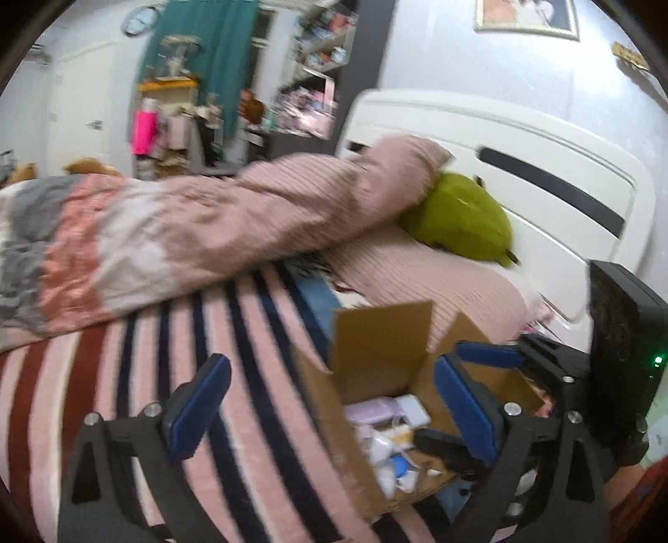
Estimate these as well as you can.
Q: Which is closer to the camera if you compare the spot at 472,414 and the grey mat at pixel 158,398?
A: I'd need a view that shows the grey mat, and this one doesn't.
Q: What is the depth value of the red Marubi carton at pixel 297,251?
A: I don't see a red Marubi carton.
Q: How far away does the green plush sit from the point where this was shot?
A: In this image, the depth of the green plush is roughly 57.9 centimetres.
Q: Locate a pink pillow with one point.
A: 426,276
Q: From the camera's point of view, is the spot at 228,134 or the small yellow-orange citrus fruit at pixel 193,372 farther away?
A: There isn't a small yellow-orange citrus fruit in this view.
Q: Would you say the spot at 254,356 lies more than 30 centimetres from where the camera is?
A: Yes.
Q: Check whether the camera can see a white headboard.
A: Yes.
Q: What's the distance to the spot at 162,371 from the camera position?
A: From where the picture was taken, the spot at 162,371 is about 30.9 centimetres away.
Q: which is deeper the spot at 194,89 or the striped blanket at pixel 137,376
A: Between the spot at 194,89 and the striped blanket at pixel 137,376, the more distant from the lens is the spot at 194,89.
